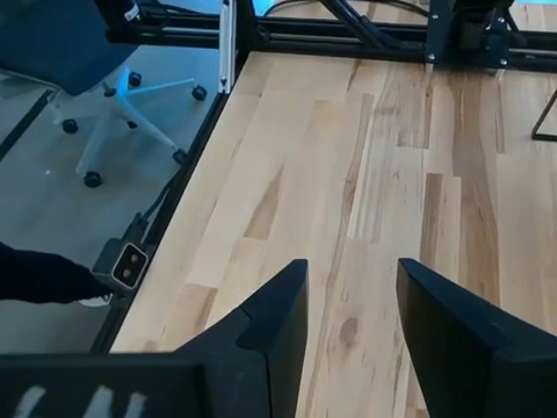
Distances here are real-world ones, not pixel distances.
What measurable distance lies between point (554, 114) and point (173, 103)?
5.655 ft

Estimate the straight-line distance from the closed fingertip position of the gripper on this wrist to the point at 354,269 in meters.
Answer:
0.33

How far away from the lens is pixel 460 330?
6.4 cm

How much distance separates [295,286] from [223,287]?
0.37 m

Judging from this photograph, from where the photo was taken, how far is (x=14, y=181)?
71.12 inches

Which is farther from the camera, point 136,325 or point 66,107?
point 66,107

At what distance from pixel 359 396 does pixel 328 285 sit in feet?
0.39

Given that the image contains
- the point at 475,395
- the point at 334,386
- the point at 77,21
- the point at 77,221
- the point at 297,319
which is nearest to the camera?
the point at 475,395

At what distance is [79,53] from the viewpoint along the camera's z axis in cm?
129.0

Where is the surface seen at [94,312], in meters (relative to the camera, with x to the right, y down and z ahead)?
(-0.638, 0.364, 1.391)

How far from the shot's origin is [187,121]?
1.84 m

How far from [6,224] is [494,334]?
6.519ft

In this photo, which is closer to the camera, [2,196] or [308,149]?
[308,149]

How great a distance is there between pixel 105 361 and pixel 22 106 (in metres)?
2.49

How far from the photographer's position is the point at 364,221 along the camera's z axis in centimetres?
45.5

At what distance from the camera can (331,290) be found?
0.42 meters

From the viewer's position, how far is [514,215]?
16.63 inches

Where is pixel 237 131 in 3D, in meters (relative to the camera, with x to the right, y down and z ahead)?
(-0.059, -0.115, 0.571)

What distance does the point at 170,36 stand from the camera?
2.326 feet

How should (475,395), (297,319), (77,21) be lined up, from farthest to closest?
(77,21) → (297,319) → (475,395)

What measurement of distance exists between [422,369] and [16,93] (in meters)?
1.67

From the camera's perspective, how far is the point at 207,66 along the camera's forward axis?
198.7 cm

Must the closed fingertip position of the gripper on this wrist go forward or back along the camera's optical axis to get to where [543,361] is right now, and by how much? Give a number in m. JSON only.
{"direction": "back", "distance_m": 0.064}

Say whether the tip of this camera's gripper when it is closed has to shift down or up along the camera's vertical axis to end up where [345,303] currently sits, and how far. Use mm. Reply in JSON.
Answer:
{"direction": "down", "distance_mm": 85}

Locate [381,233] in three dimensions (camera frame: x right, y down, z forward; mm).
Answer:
(124, 30, 442)

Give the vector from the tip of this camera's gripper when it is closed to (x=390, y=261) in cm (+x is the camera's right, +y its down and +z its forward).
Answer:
(10.7, 4.2, 31.5)
